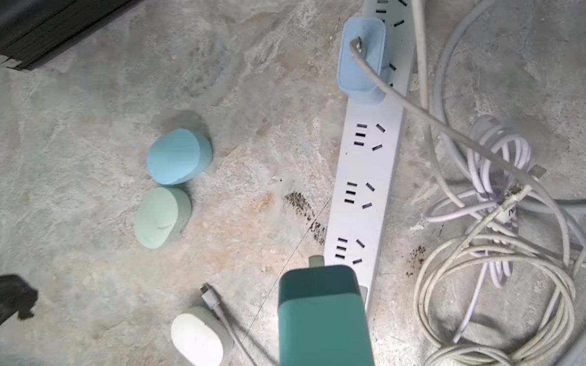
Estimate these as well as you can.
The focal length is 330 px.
How far are the spot at 481,333 and the spot at 171,251 from each other in cm? Digits only.
29.7
Distance of the blue earbud case at 179,156 from the lens in cm? Digits only.
31.1
Is it more than 20 centimetres from the camera to the stone table at 62,142? Yes or no?
Yes.
Camera-to-light blue adapter at 353,78 range in cm? Digits only.
21.4
Compute the depth of the white earbud case at 198,337 in camera coordinates. Use cm. Digits only.
30.7
Depth of the white power strip at 358,184 from the viewer in cm? Digits only.
24.9
Can you measure the white earbud case at 198,337 to the green earbud case at 161,217 in cm? Digits only.
11.0
Is the teal charger at 325,344 nearer to the point the photo was taken from than the green earbud case at 161,217? Yes or no?
Yes.
